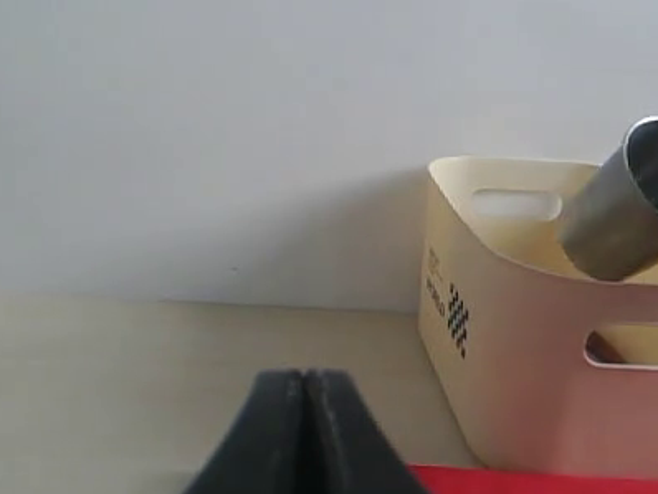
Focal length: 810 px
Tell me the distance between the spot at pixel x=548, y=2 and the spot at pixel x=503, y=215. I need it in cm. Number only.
17.3
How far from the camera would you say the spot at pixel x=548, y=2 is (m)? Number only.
0.598
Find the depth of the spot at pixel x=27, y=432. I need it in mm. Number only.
510
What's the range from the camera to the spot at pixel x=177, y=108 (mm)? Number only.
618
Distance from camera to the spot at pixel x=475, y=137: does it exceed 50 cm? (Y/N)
Y
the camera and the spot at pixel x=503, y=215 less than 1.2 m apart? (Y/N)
Y
